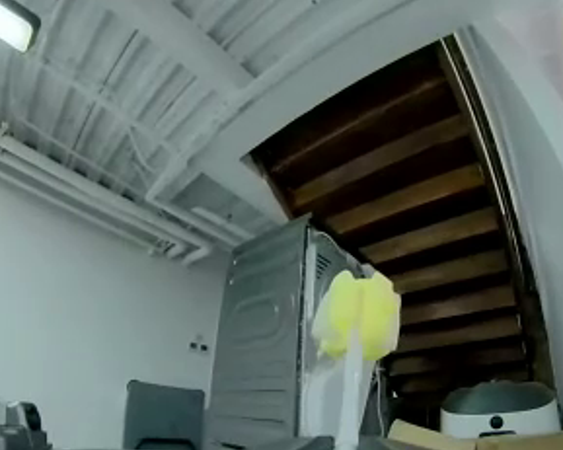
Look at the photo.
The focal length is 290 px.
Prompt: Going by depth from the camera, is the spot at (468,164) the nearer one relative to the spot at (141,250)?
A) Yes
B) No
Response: A

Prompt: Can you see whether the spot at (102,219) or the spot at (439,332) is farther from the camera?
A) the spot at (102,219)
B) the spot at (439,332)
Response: A

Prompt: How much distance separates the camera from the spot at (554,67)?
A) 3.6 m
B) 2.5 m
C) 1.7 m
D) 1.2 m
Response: C

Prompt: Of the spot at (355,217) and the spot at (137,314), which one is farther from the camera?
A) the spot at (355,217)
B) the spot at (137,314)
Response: B

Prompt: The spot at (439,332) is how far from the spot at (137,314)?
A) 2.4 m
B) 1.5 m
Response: A

